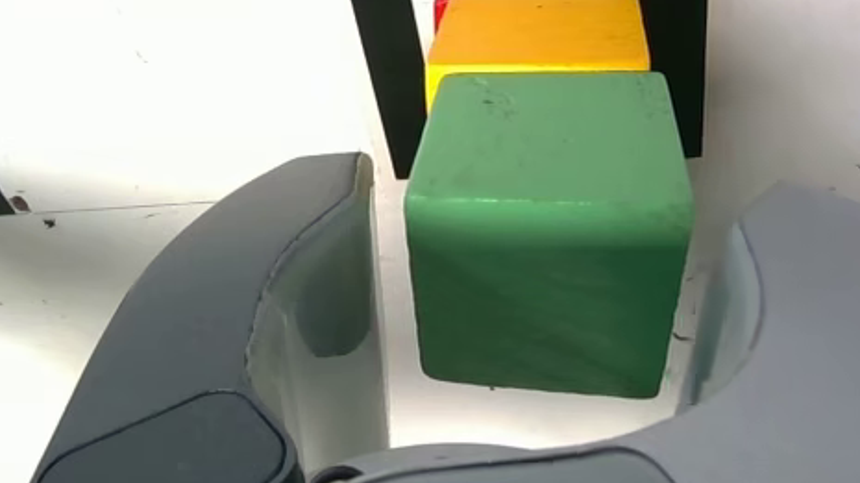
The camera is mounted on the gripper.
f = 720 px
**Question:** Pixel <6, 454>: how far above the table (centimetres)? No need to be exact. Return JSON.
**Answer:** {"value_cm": 0}

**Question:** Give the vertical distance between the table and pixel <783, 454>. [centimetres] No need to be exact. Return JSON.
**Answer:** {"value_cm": 16}

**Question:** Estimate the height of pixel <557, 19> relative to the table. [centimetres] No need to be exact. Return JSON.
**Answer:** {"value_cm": 6}

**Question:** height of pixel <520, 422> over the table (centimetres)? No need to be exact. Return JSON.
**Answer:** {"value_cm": 0}

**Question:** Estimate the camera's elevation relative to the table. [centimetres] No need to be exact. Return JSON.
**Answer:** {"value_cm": 20}

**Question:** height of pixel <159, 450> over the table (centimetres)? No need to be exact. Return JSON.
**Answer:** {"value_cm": 17}

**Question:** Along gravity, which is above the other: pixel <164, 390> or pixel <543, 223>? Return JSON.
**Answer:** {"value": "pixel <164, 390>"}

